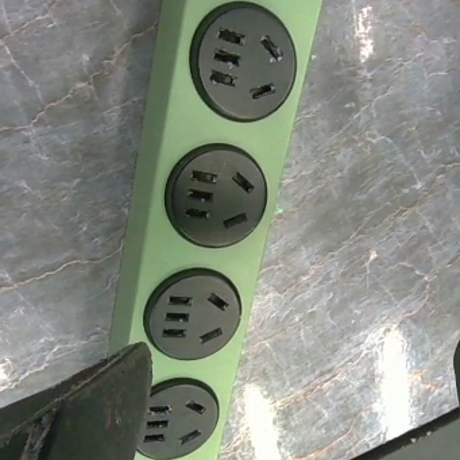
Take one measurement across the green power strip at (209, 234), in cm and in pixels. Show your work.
Physical span ~ 4.9 cm
Edge pixels: (130, 217), (263, 247)
Apparent span = sqrt((263 - 130)**2 + (247 - 217)**2) = 136 px
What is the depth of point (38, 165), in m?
0.181
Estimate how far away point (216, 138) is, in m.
0.178
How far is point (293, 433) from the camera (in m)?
0.282
